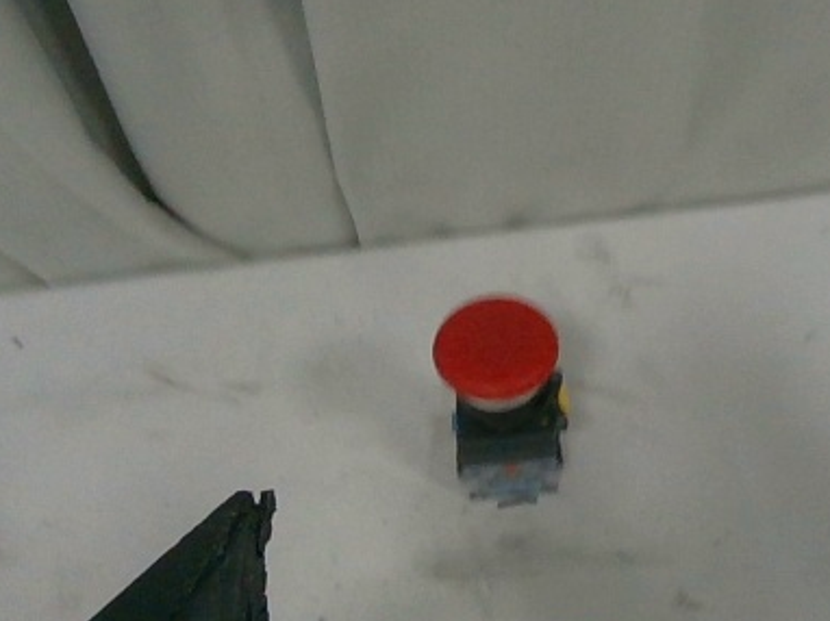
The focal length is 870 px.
camera depth of the red-capped button: 10.3 inches
the red-capped button left/right from fingers: left: 0.6 inches
